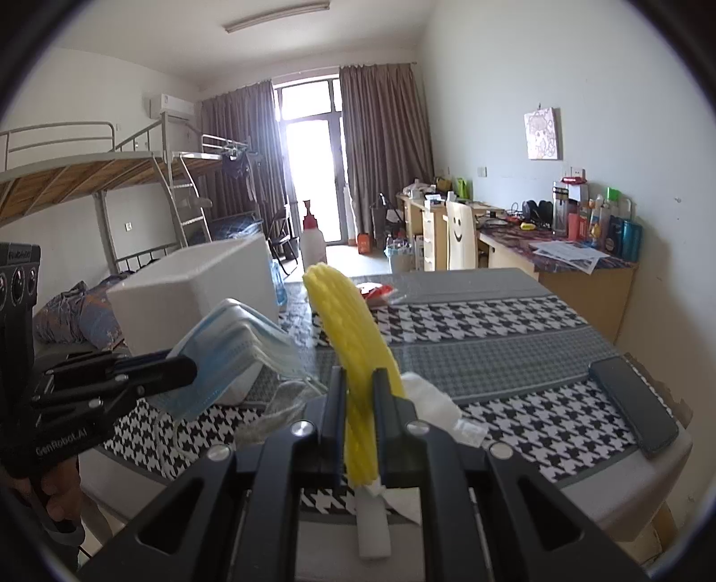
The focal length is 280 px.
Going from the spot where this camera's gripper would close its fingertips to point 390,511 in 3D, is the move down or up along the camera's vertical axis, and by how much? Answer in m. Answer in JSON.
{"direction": "down", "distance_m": 0.119}

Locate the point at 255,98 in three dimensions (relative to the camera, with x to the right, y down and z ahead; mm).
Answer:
(-1453, -2915, 2845)

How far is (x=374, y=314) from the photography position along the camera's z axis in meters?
0.454

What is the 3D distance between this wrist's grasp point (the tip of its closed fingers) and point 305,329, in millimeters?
315

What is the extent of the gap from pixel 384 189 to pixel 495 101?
2189 millimetres

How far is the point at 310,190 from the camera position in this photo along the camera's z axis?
362.1 centimetres

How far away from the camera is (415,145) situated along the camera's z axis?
317.3 centimetres

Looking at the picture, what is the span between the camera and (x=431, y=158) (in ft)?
10.644

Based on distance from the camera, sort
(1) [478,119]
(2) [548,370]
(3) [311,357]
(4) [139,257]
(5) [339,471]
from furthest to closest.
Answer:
(4) [139,257]
(1) [478,119]
(3) [311,357]
(2) [548,370]
(5) [339,471]

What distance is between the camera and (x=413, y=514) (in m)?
0.159

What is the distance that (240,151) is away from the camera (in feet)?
8.312

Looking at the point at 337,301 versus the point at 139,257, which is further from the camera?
the point at 139,257

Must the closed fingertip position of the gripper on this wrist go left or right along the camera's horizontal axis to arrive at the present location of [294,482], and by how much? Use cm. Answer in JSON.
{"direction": "left", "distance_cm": 1.7}

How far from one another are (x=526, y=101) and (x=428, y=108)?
2.290 metres

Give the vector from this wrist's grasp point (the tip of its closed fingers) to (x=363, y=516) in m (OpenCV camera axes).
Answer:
(0.002, 0.117, 0.028)

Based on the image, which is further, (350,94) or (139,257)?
(350,94)

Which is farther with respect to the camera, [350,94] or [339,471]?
[350,94]

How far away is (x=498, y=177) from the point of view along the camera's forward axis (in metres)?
1.669

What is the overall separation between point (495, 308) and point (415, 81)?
389.6cm

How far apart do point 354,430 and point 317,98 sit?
423.6 centimetres

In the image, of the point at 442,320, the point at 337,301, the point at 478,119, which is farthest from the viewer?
the point at 478,119

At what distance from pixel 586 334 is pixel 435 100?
11.153ft

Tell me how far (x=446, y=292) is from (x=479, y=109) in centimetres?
206.0

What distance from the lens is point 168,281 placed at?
0.693ft

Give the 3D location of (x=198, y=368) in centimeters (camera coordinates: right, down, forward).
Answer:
(-9.5, 3.7, 13.9)

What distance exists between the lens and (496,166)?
1.646 metres

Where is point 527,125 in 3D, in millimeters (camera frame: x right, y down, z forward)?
(972, -1043, 1102)
